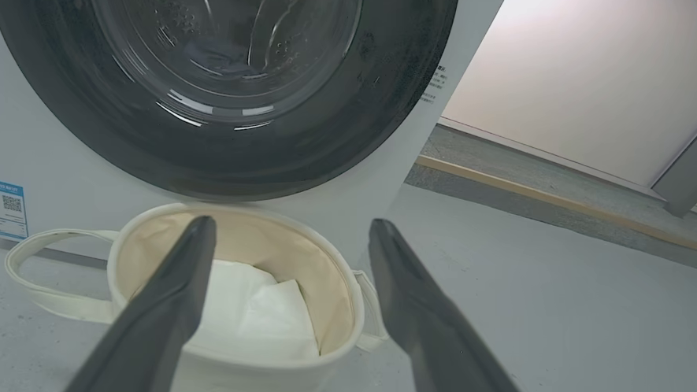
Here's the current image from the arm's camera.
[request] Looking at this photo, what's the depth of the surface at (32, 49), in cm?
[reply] about 36.7 cm
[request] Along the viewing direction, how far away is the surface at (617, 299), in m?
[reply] about 1.250 m
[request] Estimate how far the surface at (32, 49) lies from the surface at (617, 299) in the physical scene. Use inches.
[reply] about 59.7 in
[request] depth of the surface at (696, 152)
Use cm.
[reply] about 169.3 cm
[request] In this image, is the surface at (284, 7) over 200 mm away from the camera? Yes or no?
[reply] yes
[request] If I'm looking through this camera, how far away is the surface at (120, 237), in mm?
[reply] about 436 mm
